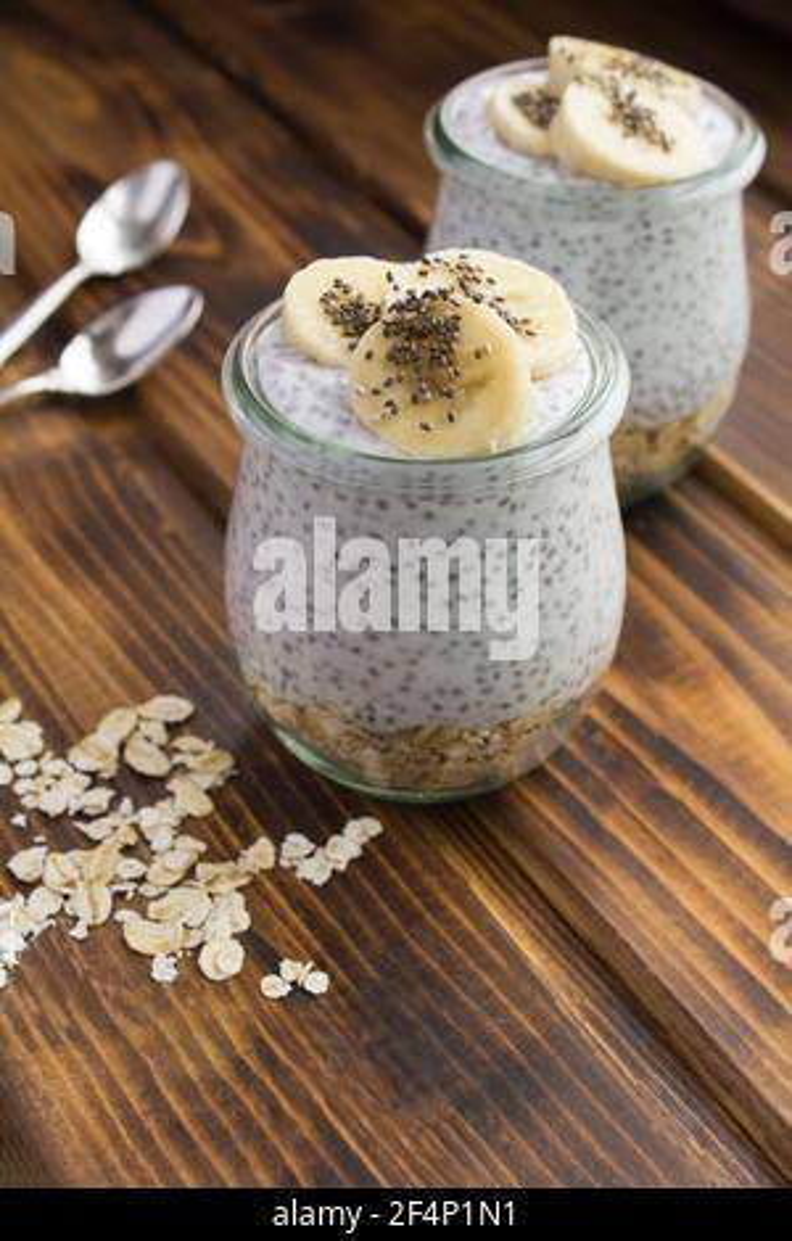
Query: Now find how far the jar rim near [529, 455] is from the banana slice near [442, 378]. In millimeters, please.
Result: 22 millimeters
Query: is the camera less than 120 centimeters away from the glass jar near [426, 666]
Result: yes
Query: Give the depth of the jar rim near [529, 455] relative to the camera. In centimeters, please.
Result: 59.1 centimeters
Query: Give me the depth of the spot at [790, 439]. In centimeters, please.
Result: 75.0 centimeters
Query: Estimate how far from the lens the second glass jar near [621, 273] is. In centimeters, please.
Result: 68.9 centimeters
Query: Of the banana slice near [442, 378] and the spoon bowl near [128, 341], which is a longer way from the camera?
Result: the spoon bowl
